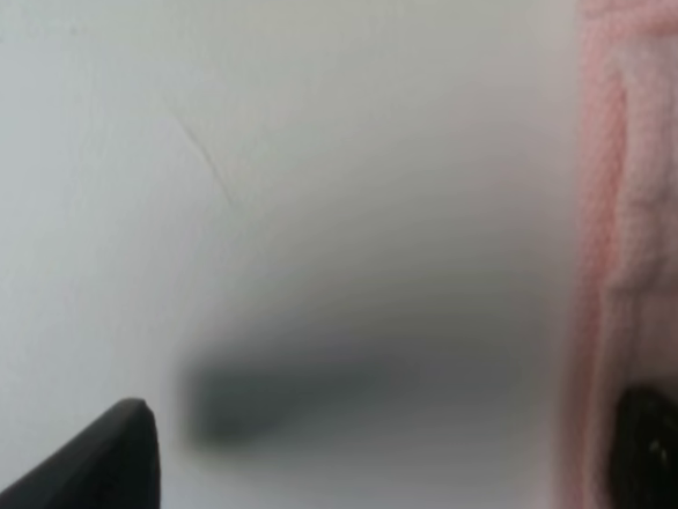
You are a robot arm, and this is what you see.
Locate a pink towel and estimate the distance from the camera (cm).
(658, 200), 10.5 cm
